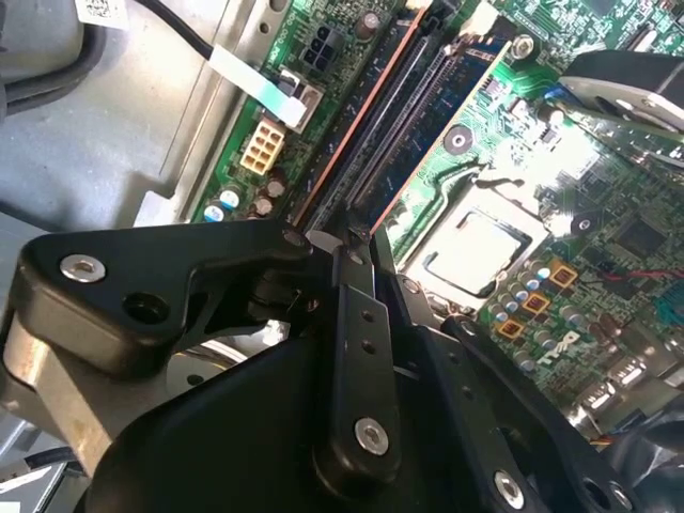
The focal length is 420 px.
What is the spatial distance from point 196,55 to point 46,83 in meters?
0.057

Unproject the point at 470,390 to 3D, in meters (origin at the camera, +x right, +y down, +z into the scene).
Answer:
(0.026, 0.027, 0.083)

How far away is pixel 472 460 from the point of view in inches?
2.59

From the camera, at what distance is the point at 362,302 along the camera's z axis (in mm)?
100

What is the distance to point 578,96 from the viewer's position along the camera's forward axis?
144 millimetres

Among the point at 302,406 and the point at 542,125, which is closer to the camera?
the point at 302,406

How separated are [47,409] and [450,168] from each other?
15.7 centimetres

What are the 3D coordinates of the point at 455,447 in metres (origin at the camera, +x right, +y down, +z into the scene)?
(0.019, 0.032, 0.070)

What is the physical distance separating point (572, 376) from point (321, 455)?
0.232m

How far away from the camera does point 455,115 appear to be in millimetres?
138

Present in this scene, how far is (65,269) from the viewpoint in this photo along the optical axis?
6.8 centimetres

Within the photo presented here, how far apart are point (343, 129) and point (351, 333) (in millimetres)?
83

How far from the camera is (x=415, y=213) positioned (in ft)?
0.614

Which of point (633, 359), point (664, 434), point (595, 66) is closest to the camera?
point (595, 66)

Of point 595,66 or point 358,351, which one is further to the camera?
point 595,66

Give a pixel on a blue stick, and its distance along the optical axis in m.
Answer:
(433, 100), 0.148 m

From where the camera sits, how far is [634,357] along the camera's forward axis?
0.761 ft

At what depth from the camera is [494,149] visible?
0.175 m
